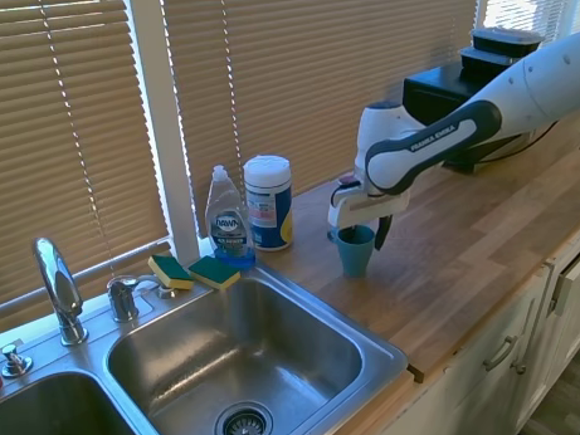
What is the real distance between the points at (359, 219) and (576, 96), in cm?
47.9
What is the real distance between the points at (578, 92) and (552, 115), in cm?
4.9
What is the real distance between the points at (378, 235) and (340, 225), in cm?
14.8
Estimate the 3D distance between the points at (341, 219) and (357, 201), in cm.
5.0
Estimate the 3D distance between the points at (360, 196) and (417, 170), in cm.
20.6
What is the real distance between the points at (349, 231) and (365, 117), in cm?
24.9
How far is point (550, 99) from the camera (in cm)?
73.1
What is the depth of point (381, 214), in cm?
109.9
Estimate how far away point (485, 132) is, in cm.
77.4
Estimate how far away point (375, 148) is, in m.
0.888
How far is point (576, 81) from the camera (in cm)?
70.2
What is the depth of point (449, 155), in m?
0.815
